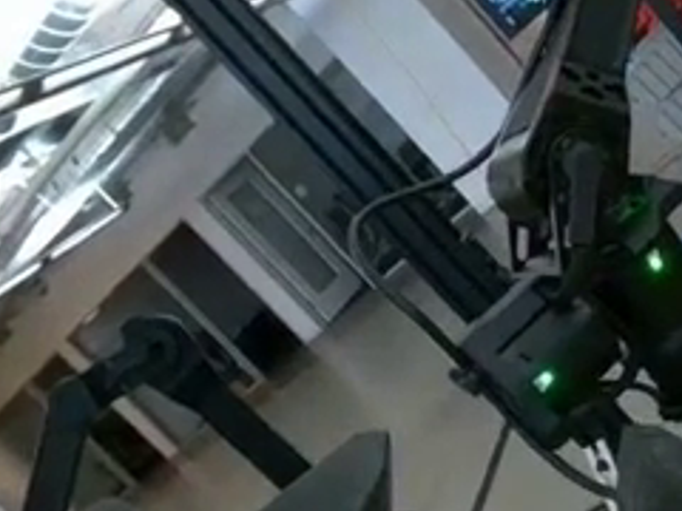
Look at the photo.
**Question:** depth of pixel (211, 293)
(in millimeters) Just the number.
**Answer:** 5298

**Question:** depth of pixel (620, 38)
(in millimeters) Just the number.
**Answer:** 479

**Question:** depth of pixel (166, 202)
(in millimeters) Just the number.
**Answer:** 5212

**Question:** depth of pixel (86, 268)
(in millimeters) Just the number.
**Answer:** 5277

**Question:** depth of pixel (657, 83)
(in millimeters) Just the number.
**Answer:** 2717

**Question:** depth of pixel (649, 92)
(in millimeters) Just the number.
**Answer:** 2767

